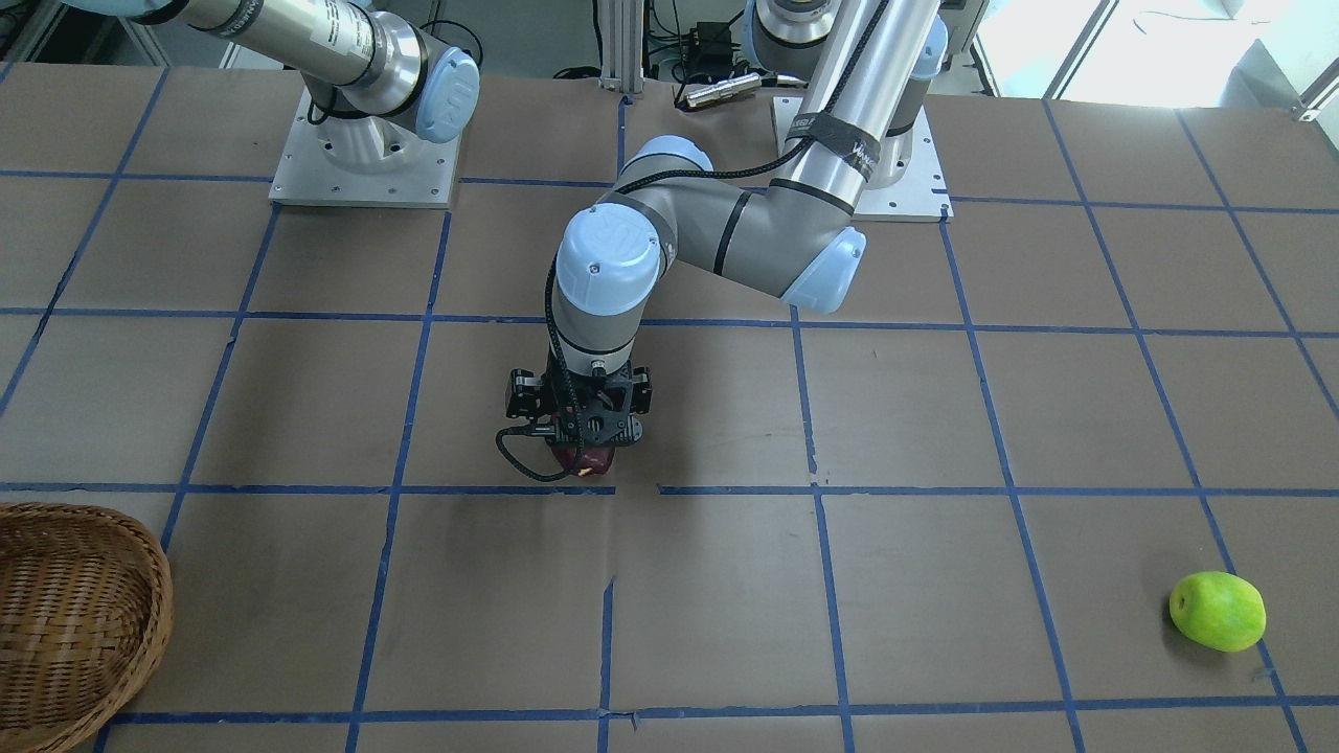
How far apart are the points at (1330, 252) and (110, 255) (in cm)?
174.7
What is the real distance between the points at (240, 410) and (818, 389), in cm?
71.2
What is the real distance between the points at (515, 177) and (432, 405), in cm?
39.1
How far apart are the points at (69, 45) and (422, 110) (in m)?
2.33
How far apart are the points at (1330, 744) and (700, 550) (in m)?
0.67
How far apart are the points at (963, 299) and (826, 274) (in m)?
0.51
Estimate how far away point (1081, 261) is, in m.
1.06
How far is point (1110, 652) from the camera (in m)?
0.79
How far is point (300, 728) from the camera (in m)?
0.71
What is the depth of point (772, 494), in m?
0.86
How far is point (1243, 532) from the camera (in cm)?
86.4
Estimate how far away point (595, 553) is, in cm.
81.3
